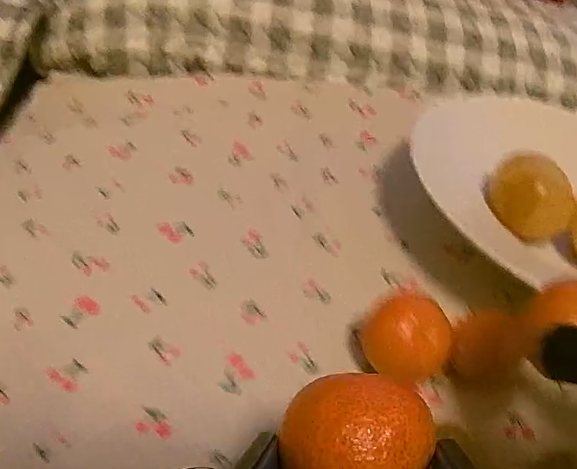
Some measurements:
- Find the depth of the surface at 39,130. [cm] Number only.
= 34.4
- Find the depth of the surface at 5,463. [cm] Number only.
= 18.6
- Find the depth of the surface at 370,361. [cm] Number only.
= 23.0
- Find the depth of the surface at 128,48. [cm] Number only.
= 38.5
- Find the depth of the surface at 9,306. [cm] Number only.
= 24.1
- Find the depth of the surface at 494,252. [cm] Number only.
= 24.2
